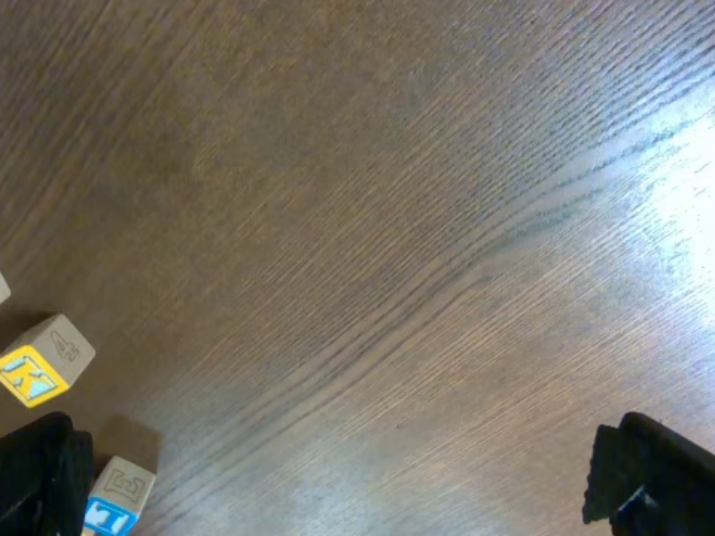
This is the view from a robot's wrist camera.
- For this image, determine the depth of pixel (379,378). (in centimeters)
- roughly 26.8 cm
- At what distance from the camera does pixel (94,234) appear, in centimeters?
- roughly 22.6 cm
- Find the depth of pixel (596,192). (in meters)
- roughly 0.226 m
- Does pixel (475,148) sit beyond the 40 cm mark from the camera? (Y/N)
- N
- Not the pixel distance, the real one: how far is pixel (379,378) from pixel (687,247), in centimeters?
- roughly 16.2 cm
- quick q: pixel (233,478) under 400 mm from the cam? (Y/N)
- Y
